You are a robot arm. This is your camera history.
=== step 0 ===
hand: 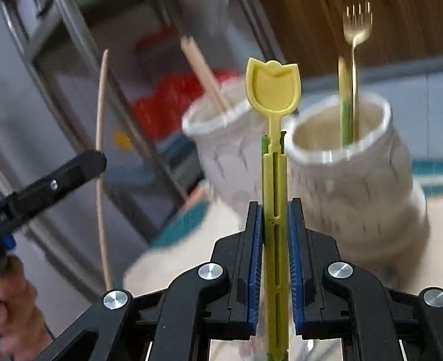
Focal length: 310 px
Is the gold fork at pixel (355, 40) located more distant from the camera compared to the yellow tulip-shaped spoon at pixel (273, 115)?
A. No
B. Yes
B
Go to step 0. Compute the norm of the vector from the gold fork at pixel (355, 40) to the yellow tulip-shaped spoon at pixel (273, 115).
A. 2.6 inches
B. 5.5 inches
B
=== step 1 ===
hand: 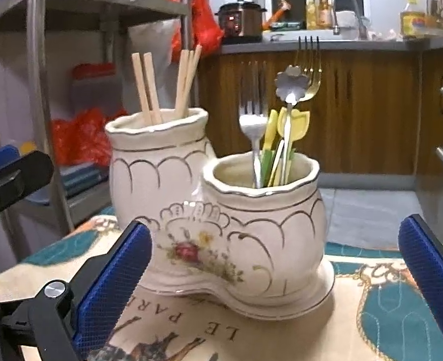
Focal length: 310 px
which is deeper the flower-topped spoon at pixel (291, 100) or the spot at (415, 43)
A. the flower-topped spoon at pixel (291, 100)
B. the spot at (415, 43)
B
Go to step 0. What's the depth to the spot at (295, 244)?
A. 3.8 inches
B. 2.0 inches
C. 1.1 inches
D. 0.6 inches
A
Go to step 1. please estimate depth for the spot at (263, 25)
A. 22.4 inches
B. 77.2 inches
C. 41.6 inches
B
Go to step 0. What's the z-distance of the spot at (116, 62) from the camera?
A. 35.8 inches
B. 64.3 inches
A
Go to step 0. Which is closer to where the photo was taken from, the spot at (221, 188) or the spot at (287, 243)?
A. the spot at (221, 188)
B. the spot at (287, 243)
B
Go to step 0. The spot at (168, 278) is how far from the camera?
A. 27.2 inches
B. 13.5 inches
B
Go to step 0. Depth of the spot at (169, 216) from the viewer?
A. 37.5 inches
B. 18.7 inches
A
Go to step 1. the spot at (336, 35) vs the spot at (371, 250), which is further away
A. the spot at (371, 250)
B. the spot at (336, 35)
B
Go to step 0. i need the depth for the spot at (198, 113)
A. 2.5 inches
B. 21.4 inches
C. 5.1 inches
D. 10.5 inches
D
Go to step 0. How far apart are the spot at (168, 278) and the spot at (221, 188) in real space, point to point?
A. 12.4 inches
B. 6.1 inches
B
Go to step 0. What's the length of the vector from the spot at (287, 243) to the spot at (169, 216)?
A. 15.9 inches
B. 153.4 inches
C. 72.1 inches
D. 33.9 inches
D
